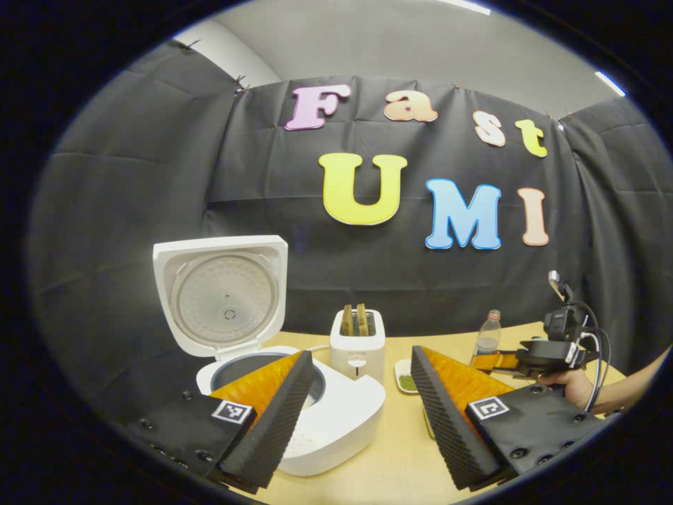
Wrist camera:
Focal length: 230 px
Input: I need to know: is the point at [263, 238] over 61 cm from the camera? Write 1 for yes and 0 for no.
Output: 0
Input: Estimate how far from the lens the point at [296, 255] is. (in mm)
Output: 929 mm
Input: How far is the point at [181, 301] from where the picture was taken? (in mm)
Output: 306 mm
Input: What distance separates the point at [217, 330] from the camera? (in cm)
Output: 37.6 cm
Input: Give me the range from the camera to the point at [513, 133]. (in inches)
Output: 29.5 in
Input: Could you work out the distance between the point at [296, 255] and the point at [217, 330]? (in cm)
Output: 58.0 cm
